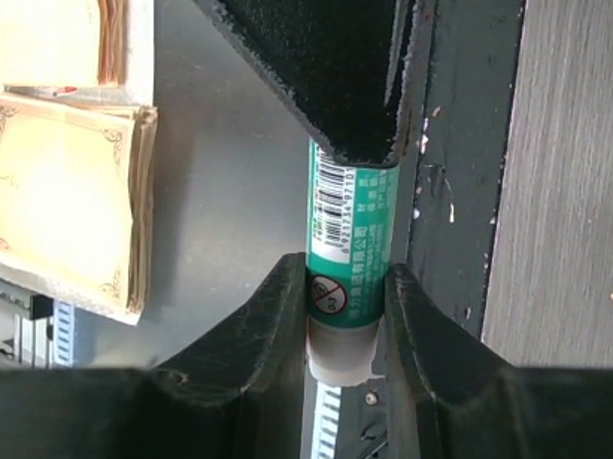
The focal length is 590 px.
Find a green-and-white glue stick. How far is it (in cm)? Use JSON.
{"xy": [349, 198], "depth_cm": 11.9}
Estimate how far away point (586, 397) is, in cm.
3.3
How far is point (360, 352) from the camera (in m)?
0.135
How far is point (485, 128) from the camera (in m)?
0.387
